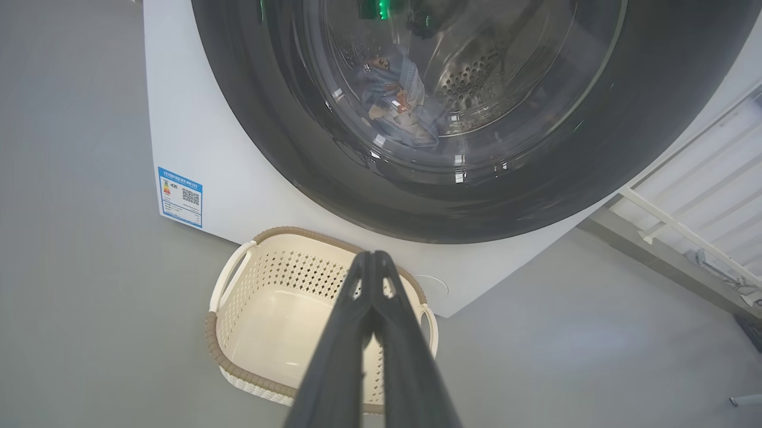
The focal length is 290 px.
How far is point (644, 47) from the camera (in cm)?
23.6
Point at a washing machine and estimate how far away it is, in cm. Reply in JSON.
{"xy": [424, 128], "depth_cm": 39.8}
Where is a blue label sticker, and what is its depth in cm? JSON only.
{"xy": [181, 192], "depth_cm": 43.1}
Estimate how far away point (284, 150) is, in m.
0.330
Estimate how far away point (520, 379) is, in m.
0.593
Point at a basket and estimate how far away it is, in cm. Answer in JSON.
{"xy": [284, 272], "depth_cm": 48.3}
